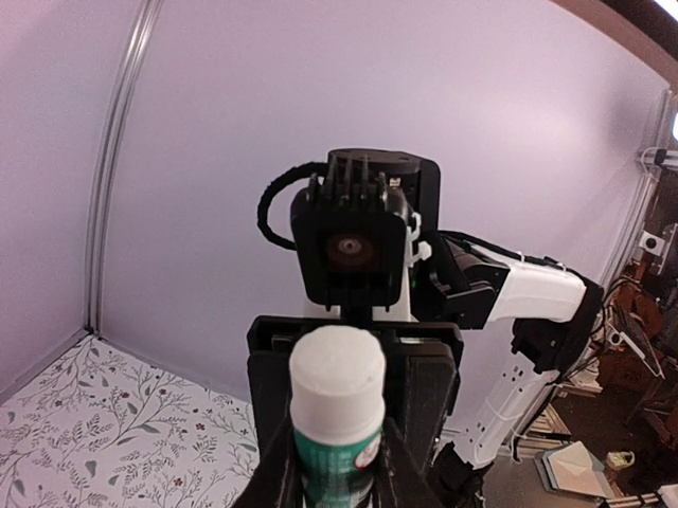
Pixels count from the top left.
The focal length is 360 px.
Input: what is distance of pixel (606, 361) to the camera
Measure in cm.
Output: Approximately 293.8cm.
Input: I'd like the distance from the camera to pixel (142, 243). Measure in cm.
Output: Close to 64.1cm.
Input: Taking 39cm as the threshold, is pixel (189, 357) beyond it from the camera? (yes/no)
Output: Yes.
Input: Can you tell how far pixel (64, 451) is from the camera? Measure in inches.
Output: Its depth is about 14.7in.
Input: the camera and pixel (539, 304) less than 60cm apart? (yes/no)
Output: Yes.
